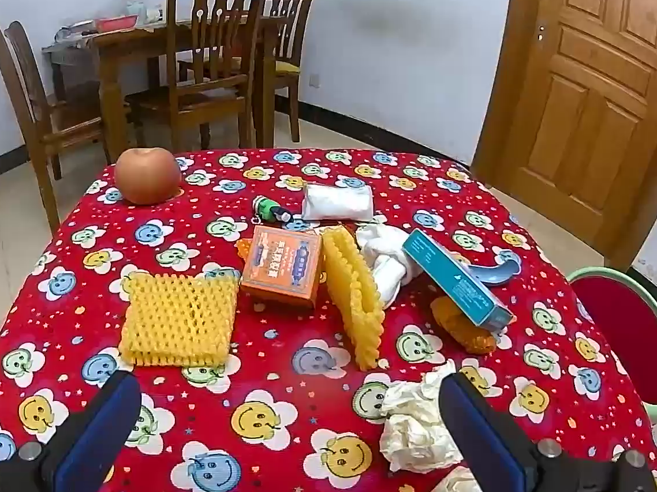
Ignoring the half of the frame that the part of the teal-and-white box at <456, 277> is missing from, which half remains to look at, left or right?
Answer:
right
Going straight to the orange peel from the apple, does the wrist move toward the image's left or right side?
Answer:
right
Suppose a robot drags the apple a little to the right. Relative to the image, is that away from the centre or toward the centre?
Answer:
toward the centre
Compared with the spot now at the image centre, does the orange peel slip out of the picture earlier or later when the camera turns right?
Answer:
later
